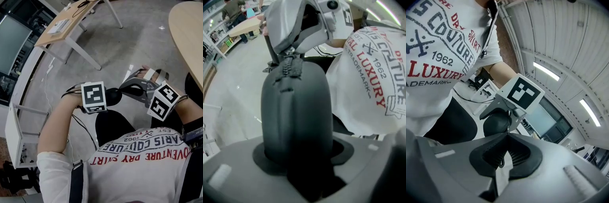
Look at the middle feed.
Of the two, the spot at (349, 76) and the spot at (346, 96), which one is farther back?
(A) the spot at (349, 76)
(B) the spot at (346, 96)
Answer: B
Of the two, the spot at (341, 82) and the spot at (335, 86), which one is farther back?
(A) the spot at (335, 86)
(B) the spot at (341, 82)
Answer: A
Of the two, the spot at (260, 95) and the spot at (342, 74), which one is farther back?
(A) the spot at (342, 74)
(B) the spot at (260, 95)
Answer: B
